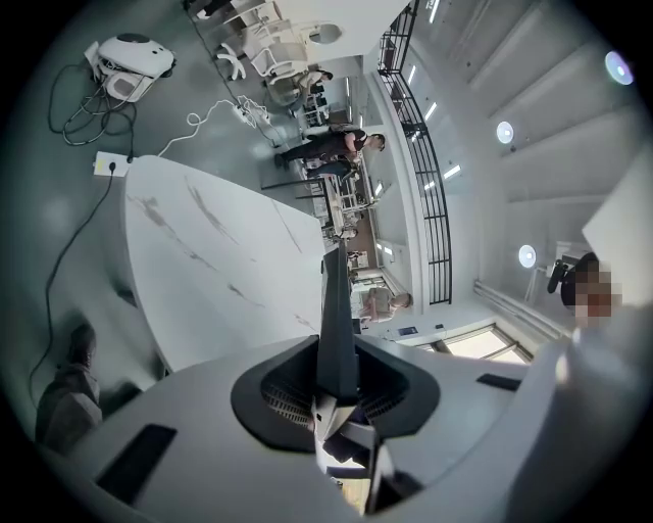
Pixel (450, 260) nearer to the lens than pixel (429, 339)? Nope.
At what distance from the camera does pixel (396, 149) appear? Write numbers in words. Three hundred thirty-seven centimetres.
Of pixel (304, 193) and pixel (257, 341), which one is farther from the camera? Pixel (304, 193).
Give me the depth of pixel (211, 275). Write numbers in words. Fourteen centimetres.
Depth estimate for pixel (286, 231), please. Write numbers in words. Thirty-four centimetres.
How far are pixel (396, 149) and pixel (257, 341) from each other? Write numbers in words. Four hundred seventy-six centimetres.
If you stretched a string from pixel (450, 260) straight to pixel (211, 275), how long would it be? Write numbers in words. Five hundred fourteen centimetres.
